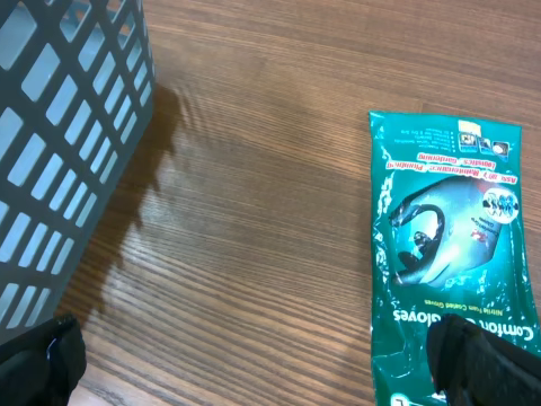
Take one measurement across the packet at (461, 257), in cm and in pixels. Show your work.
Physical span ≈ 12.4 cm
Edge pixels: (374, 258), (524, 257)
Apparent span = √((524 - 374)² + (258 - 257)²) = 150 px
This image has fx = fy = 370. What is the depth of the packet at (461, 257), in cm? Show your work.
Distance from the camera = focal length · physical span / apparent span = 370 · 12.4 / 150 = 30.6 cm
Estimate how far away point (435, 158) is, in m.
0.32
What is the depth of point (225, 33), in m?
0.39
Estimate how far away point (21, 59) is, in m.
0.16
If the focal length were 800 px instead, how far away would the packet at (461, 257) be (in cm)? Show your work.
Distance from the camera = focal length · physical span / apparent span = 800 · 12.4 / 150 = 66.1 cm
